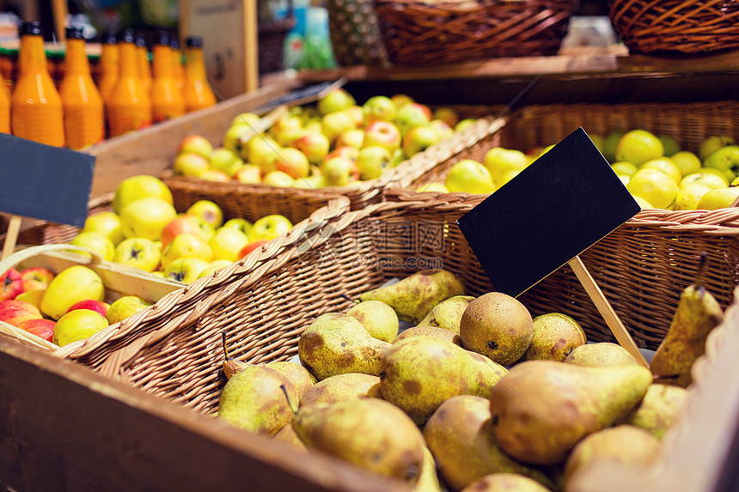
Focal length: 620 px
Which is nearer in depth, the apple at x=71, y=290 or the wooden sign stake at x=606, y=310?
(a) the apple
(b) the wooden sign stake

(b)

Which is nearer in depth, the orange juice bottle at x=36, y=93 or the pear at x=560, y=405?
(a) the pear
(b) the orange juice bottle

(a)

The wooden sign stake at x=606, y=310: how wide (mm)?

11 mm

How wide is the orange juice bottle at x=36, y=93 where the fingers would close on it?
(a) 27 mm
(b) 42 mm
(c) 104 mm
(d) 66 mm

(d)

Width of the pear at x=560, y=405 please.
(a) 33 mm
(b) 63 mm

(b)

